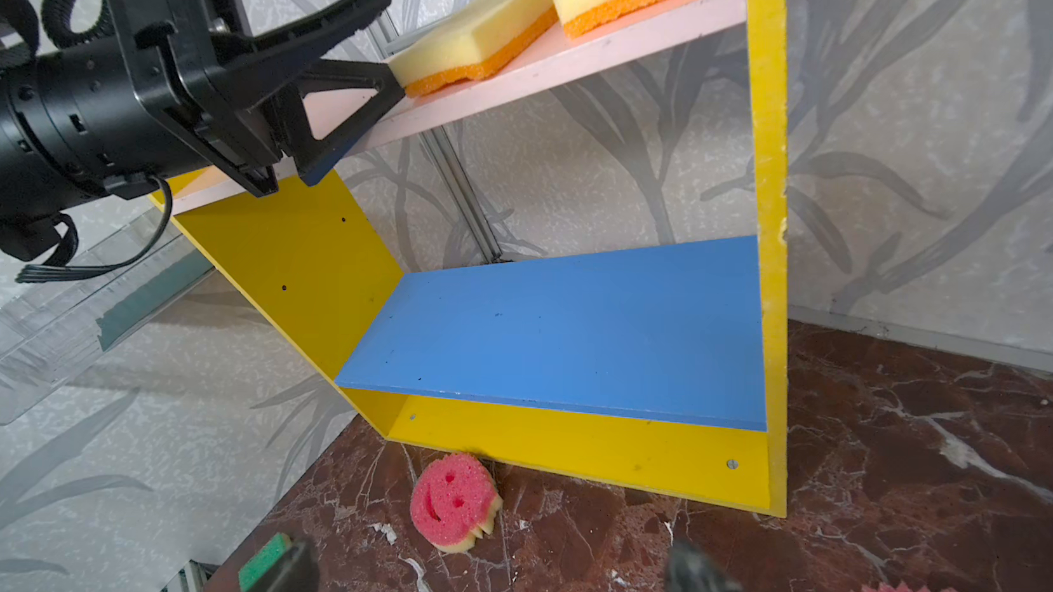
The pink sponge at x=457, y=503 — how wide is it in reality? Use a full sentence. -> The width of the pink sponge at x=457, y=503 is 9.9 cm.
